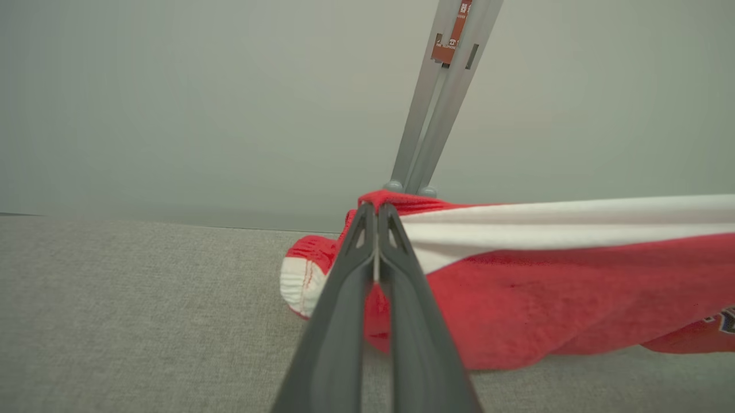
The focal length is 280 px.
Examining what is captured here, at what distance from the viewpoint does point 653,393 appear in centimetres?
18.2

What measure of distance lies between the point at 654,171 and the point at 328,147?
67.2cm

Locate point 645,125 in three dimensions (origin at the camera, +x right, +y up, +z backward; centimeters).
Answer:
(50.3, 13.0, -49.1)

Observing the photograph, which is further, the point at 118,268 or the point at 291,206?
the point at 291,206

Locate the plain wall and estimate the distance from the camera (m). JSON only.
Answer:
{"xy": [172, 103], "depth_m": 0.425}

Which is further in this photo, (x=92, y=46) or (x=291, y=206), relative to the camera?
(x=291, y=206)

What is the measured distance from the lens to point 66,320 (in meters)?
0.16

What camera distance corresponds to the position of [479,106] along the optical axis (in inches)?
17.85

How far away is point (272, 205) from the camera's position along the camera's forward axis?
57.0 cm

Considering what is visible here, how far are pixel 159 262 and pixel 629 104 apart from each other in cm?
68.6

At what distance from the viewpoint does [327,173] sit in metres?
0.53

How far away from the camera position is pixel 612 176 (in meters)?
0.57

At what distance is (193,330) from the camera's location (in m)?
0.17

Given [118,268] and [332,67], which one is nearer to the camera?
[118,268]

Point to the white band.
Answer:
[574, 225]

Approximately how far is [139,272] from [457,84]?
1.459 feet

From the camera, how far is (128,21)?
1.153 feet

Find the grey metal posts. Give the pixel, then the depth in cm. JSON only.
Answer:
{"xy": [436, 97], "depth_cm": 44.8}

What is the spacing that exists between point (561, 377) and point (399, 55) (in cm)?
40.4

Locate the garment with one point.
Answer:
[545, 297]

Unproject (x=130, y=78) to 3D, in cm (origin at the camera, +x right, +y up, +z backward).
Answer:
(-34.6, 17.2, -39.6)
